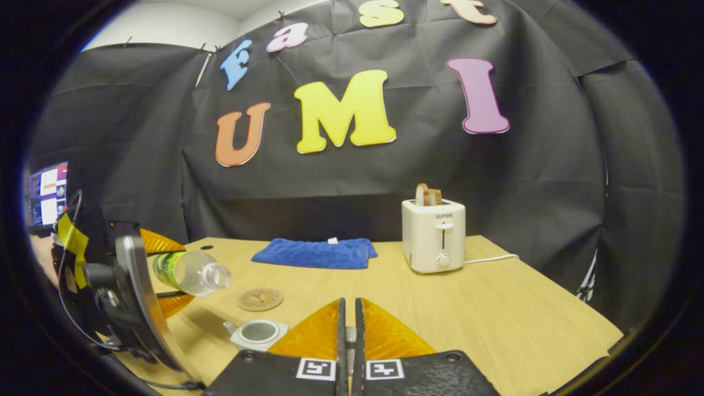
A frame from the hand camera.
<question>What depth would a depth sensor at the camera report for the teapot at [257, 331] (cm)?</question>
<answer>20.0 cm</answer>
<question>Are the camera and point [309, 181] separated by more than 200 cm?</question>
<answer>no</answer>
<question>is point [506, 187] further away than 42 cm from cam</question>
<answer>yes</answer>
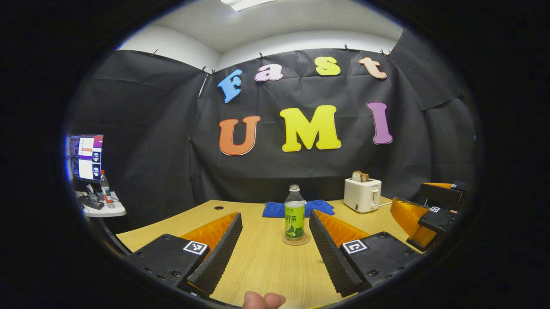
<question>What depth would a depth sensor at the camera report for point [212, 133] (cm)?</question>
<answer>85.5 cm</answer>
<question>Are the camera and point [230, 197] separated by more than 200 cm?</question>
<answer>no</answer>
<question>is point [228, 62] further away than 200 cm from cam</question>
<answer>no</answer>
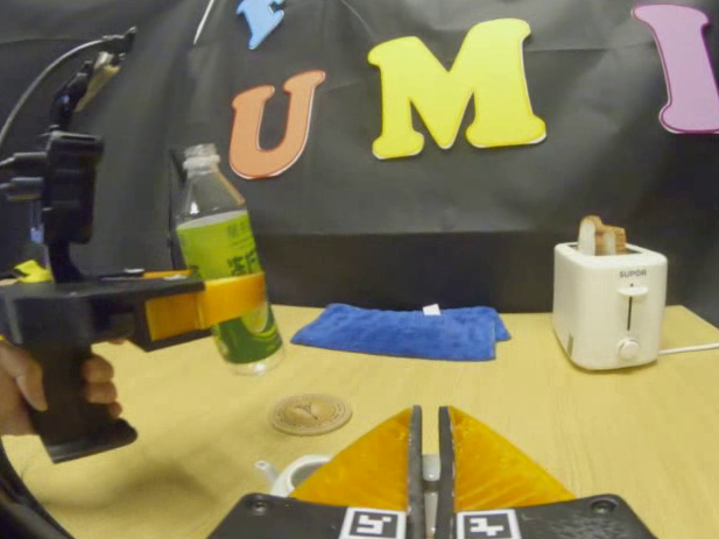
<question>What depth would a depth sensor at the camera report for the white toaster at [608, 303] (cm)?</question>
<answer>38.2 cm</answer>
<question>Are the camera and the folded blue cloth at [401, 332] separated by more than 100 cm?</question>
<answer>no</answer>
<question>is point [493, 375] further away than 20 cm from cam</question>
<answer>yes</answer>
